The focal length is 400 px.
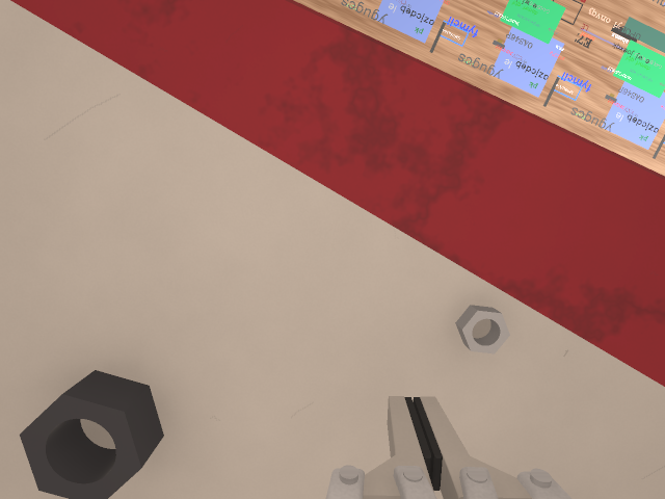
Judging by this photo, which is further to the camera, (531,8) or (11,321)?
(531,8)

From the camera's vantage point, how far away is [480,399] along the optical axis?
0.165 meters

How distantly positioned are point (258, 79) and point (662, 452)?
22.2cm

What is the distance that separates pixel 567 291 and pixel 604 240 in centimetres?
2.4

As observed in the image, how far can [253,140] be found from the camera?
0.151 meters

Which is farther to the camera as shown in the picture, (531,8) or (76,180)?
(531,8)

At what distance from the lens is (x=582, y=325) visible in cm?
16.2

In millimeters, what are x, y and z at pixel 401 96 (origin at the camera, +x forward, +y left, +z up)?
(150, -26, 57)

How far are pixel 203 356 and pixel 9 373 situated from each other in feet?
0.255

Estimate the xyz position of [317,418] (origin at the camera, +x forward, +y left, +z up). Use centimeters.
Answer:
(16.5, 0.6, -6.9)

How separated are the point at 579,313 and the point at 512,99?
0.838 metres

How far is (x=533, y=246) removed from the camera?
157 millimetres

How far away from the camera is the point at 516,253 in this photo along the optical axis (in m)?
0.158

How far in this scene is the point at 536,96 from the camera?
866mm

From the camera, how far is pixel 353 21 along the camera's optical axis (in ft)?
2.768

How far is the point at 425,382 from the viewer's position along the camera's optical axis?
0.537ft
